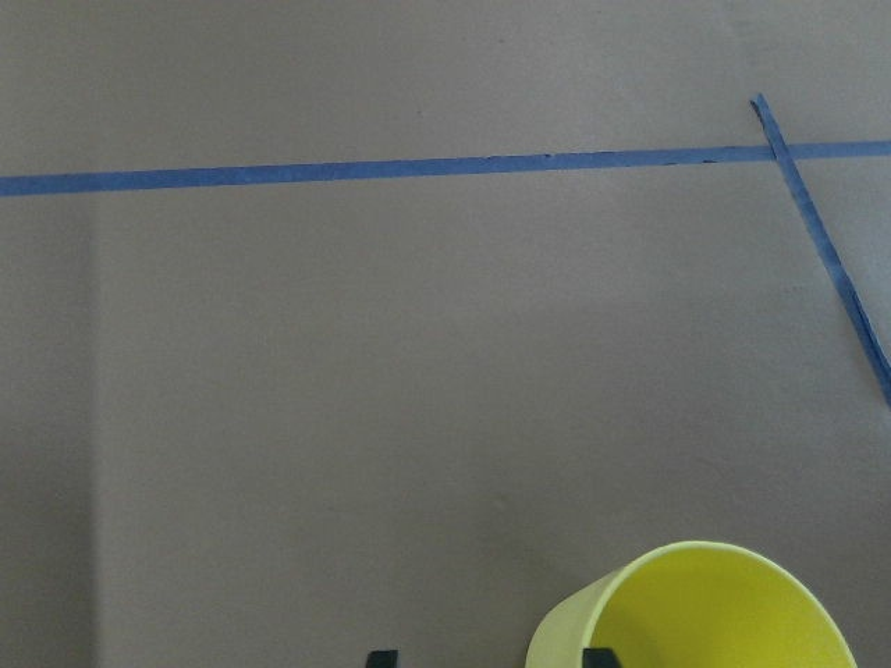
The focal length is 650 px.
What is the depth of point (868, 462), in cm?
28.3
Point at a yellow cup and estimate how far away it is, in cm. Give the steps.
Pixel: (698, 604)
Edge pixels: (558, 604), (820, 604)
Apparent span = 820 - 558 = 262 px
Physical span ≈ 8.0 cm
Depth = focal length × physical span / apparent span = 650 × 8.0 / 262 = 19.8 cm
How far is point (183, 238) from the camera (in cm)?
27.1
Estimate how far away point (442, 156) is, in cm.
31.1
